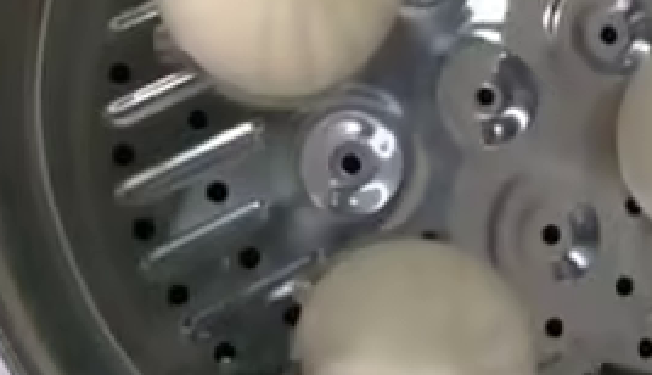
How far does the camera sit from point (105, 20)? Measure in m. Around 0.254 meters.
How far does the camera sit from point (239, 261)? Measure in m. Around 0.256 meters.
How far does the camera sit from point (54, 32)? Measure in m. Around 0.246 meters.
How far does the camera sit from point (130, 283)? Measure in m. Around 0.249 meters.
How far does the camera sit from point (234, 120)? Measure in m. Around 0.258 meters.
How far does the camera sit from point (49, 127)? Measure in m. Around 0.245 meters.
